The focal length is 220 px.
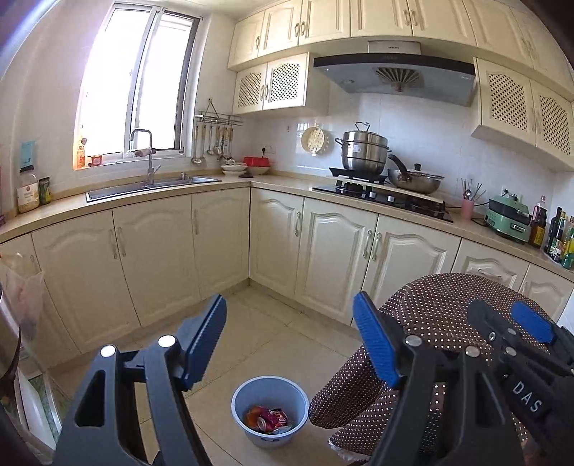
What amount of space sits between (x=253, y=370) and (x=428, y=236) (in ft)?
3.40

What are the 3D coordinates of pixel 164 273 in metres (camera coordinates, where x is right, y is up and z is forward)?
(-0.659, -0.179, 1.030)

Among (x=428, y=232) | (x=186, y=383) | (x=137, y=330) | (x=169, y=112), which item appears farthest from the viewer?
(x=169, y=112)

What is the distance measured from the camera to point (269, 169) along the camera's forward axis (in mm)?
1992

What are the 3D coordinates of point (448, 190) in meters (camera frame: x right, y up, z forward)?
(1.036, 0.321, 1.138)

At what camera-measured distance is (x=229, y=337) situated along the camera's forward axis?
3.754 ft

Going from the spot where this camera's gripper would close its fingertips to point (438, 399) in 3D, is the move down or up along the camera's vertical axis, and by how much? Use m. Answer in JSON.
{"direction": "down", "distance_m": 0.177}

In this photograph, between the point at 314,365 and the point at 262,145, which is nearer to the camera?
the point at 314,365

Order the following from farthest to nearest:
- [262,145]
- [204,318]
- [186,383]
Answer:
[262,145] → [204,318] → [186,383]

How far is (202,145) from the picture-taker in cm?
156.9

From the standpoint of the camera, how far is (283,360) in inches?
40.56

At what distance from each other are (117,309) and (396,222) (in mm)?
1411

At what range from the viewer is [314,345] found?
3.767 ft

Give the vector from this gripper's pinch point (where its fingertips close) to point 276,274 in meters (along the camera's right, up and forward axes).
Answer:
(-0.085, -0.191, 1.316)

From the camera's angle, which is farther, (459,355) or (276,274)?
(276,274)

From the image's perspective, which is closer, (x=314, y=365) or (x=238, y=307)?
(x=314, y=365)

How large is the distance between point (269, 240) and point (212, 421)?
3.572 ft

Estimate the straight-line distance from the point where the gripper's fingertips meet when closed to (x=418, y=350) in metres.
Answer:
0.08

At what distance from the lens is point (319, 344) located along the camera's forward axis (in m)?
1.16

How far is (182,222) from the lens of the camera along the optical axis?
105.1 cm

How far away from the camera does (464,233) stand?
71.9 cm

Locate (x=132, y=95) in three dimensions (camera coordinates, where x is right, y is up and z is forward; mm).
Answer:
(-1119, 1034, 1015)

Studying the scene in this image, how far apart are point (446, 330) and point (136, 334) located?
4.437ft

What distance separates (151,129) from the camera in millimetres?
1288

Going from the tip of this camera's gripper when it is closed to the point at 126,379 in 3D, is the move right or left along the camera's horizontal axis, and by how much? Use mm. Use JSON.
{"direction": "left", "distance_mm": 68}

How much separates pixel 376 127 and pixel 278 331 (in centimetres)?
150.3

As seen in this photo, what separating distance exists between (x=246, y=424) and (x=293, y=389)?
0.24m
